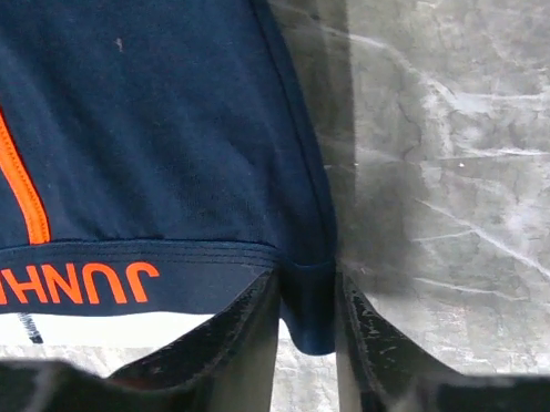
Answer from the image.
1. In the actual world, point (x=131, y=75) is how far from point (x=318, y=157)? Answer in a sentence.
Point (x=318, y=157) lies at a distance from point (x=131, y=75) of about 6.3 cm.
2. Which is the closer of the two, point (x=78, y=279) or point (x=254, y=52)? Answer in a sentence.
Comparing point (x=78, y=279) and point (x=254, y=52), the smaller distance from the camera belongs to point (x=254, y=52).
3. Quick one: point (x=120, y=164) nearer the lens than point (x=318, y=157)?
Nope
